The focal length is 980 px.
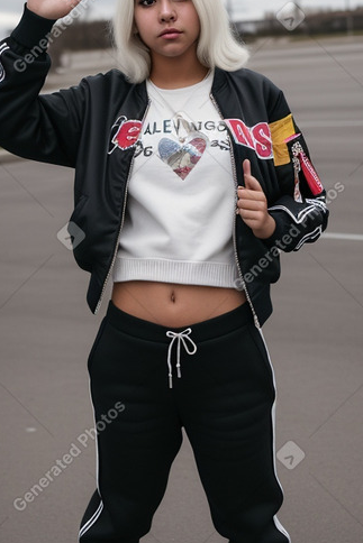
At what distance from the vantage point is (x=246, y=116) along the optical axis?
2735 mm

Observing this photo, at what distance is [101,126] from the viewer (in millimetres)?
2763

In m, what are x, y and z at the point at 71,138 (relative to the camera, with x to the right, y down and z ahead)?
(-0.32, -0.38, 2.81)

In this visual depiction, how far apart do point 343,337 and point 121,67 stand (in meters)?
3.67

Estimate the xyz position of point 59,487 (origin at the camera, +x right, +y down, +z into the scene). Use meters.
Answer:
(-0.54, 0.95, 4.31)

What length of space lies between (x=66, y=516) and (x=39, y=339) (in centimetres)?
247

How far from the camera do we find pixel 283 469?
440 cm

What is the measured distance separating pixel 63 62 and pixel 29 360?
23.3m

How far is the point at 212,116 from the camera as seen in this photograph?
2735 millimetres

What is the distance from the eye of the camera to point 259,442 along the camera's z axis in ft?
9.14

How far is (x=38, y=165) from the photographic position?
16.4 m

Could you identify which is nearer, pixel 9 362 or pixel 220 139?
pixel 220 139

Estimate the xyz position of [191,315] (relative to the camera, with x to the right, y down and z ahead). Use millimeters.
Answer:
(28, 123, 2723)

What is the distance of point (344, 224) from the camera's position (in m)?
9.47

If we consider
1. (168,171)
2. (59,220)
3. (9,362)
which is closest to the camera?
(168,171)

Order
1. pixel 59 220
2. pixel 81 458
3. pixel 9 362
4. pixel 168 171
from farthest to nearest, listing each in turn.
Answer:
pixel 59 220 > pixel 9 362 > pixel 81 458 > pixel 168 171

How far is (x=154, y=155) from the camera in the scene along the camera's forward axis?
2680 millimetres

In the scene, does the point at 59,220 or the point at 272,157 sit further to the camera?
the point at 59,220

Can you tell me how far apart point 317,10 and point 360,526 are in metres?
52.5

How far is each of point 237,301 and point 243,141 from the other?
449 mm

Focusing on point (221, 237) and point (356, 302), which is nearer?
point (221, 237)

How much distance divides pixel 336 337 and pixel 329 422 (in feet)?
4.41

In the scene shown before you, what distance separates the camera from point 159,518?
13.2ft
